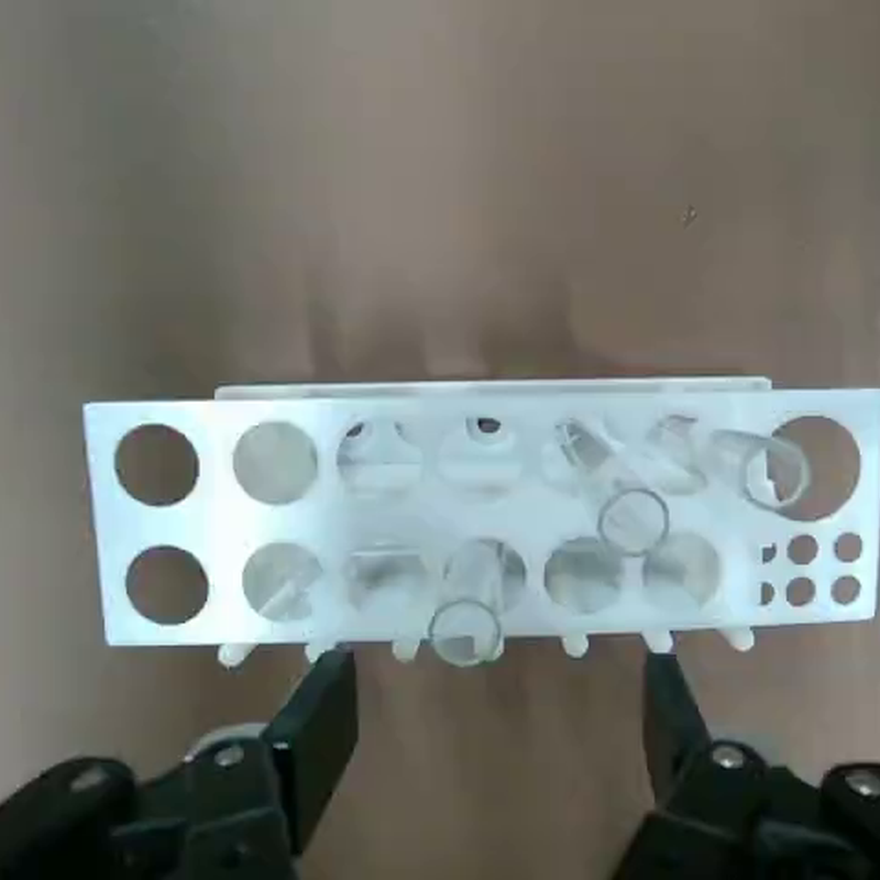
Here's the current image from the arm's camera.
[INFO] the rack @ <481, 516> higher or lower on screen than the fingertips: Higher.
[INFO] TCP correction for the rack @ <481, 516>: Left by 0.01 meters, up by 0.03 meters.
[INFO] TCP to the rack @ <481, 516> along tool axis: 0.04 meters.
